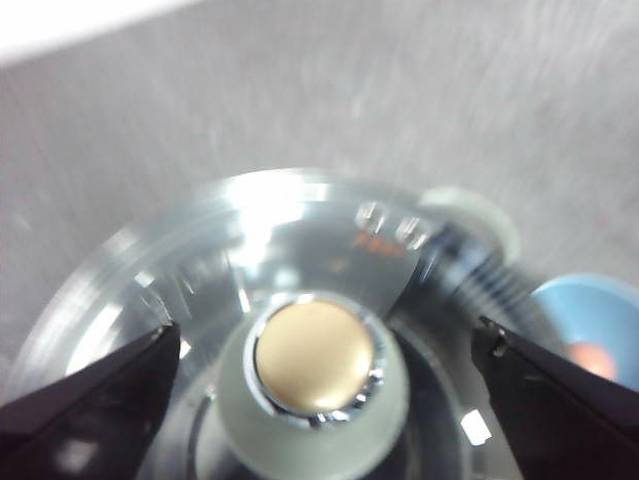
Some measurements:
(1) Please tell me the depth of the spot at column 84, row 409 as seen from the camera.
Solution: Approximately 0.087 metres.
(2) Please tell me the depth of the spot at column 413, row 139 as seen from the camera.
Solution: Approximately 0.492 metres.
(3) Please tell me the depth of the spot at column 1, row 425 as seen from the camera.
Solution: Approximately 0.078 metres.
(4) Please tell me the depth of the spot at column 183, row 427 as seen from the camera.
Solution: Approximately 0.277 metres.
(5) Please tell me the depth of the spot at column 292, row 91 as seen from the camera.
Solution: Approximately 0.528 metres.
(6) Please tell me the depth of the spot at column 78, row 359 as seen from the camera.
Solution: Approximately 0.213 metres.
